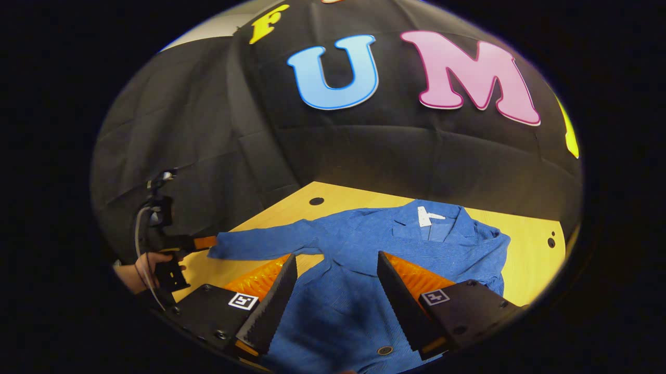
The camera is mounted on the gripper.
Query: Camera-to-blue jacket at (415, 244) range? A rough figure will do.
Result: 33 cm
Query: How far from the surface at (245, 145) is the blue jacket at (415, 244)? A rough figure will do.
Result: 85 cm
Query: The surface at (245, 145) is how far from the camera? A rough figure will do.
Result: 73 cm
